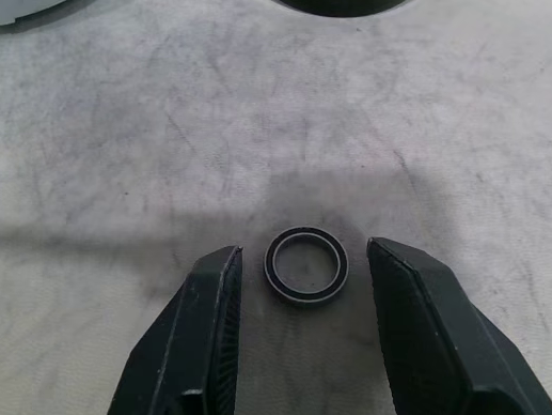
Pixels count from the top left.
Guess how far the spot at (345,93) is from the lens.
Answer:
13.4cm
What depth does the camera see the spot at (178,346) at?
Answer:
6.5cm
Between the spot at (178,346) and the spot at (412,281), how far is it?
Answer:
4.1cm
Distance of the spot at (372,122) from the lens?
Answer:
12.9cm
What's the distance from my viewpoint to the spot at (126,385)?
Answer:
5.9cm
